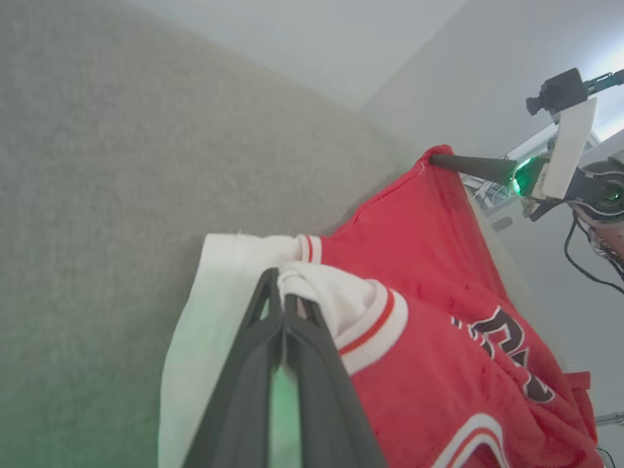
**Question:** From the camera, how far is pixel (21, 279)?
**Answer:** 8.4 centimetres

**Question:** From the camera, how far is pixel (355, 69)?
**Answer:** 59.7 centimetres

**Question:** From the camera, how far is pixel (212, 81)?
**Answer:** 18.2 centimetres

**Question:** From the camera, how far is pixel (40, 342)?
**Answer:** 8.1 centimetres

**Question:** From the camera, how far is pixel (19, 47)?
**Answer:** 11.5 centimetres

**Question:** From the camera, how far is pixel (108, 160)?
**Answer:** 11.6 centimetres

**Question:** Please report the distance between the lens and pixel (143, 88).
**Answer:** 14.5 centimetres

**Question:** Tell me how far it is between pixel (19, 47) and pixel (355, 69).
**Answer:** 57.1 centimetres

